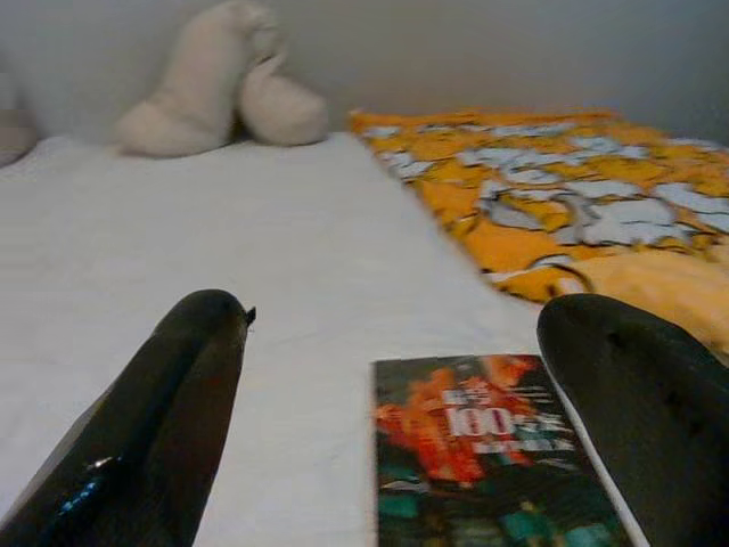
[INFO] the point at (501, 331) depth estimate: 423mm
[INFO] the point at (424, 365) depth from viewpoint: 366mm
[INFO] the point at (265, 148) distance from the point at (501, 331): 715mm
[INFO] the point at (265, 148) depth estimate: 973mm
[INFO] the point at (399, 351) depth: 400mm
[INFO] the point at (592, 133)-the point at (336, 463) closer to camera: the point at (336, 463)
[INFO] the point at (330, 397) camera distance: 352mm
